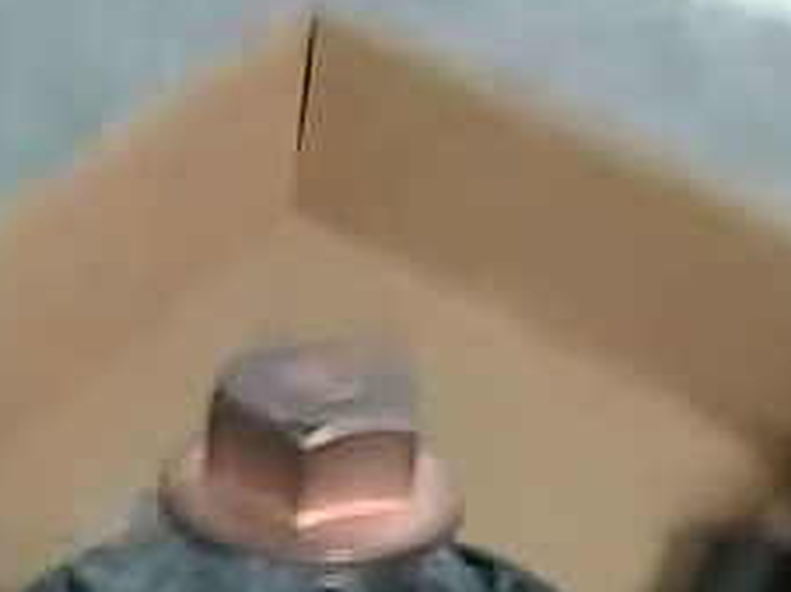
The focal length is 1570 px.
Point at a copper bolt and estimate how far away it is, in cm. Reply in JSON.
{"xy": [309, 471], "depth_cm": 10.3}
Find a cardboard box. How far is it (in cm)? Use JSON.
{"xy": [645, 366], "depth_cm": 32.6}
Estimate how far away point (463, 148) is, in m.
0.33
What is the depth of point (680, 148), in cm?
39.5
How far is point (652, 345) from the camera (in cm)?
32.3
